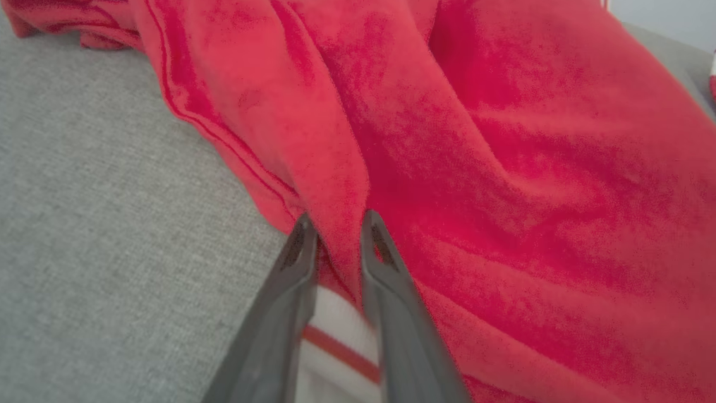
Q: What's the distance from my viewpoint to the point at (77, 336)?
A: Around 0.096 m.
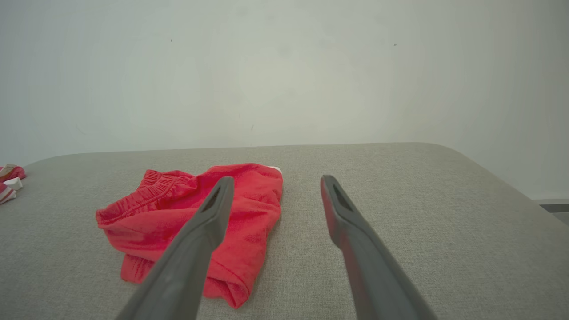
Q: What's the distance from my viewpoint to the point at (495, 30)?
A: Around 0.502 m.
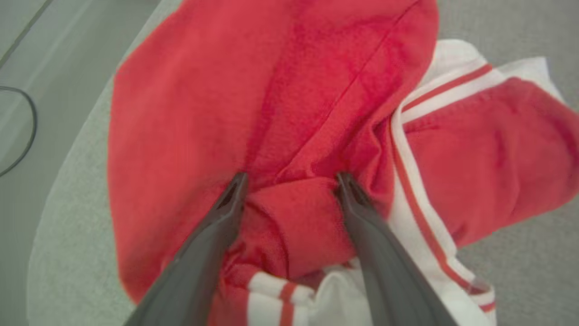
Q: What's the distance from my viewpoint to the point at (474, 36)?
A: Around 0.147 m.
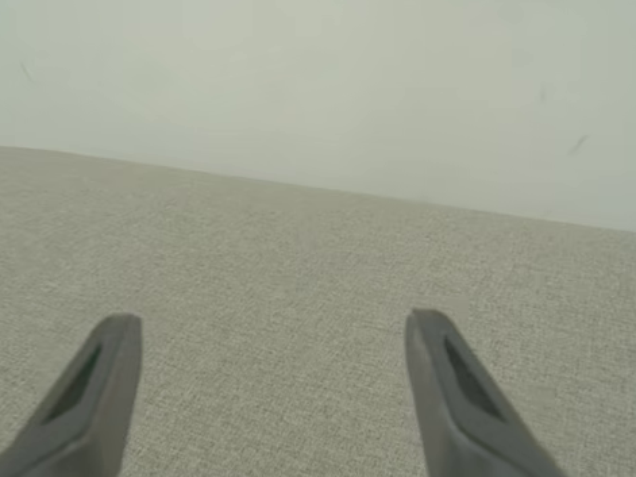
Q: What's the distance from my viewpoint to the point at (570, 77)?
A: Around 0.529 m.
